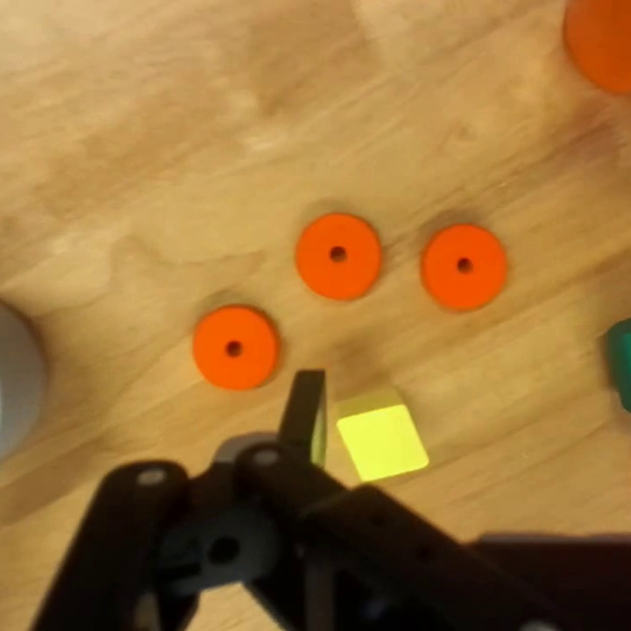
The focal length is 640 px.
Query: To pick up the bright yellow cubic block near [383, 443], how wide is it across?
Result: roughly 2.8 cm
